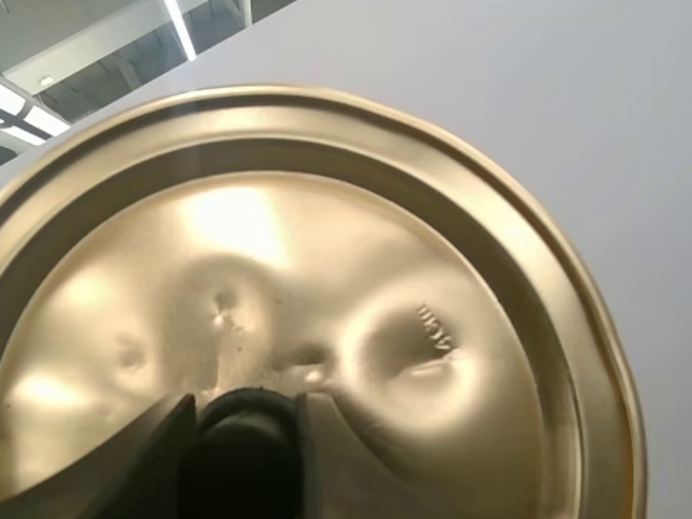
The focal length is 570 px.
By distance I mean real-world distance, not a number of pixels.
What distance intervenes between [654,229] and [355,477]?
0.16 metres

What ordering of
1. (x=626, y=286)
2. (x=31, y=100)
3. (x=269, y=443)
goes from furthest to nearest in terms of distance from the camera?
(x=31, y=100) → (x=626, y=286) → (x=269, y=443)

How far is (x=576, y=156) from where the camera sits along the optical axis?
205mm

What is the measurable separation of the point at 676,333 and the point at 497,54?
0.373ft

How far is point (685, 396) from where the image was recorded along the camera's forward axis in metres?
0.19

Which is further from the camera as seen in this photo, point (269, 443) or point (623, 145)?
point (623, 145)

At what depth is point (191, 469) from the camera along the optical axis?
10.8 centimetres

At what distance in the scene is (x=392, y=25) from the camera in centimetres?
20.8

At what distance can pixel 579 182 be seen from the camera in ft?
0.67

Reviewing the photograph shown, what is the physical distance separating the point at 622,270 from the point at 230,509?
154 millimetres

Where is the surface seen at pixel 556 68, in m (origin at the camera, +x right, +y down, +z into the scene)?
(0.075, -0.068, 0.210)

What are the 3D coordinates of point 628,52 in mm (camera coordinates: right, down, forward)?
(100, -74, 211)

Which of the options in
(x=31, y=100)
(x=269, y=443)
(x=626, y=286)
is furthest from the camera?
(x=31, y=100)

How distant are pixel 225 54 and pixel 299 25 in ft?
0.09

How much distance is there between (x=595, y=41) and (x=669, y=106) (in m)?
0.03

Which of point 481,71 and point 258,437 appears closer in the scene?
point 258,437

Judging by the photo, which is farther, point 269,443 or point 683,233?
point 683,233

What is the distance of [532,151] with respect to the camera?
20.5 cm

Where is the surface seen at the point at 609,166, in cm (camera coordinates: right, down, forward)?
(9.1, -3.2, 20.4)

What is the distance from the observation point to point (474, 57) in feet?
0.69

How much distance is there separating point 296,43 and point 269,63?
1.2 centimetres

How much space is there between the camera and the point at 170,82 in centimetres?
20.0

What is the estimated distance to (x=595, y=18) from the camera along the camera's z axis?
213 mm
